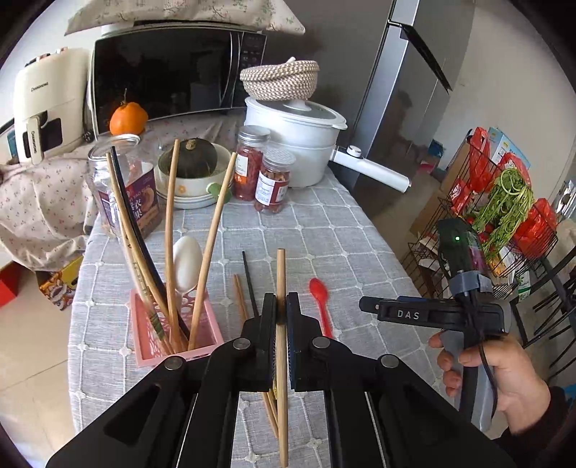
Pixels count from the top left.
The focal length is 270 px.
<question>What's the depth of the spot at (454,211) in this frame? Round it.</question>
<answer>About 45 centimeters</answer>
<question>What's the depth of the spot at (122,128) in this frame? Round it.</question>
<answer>About 29 centimeters</answer>
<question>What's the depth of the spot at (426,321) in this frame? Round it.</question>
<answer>About 16 centimeters</answer>
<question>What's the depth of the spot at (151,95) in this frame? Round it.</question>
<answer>About 37 centimeters</answer>
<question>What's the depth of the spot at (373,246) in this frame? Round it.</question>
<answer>About 44 centimeters</answer>
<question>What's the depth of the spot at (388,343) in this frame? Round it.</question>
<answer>About 29 centimeters</answer>
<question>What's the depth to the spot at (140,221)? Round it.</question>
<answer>About 31 centimeters</answer>
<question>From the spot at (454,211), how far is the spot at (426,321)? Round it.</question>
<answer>About 47 centimeters</answer>
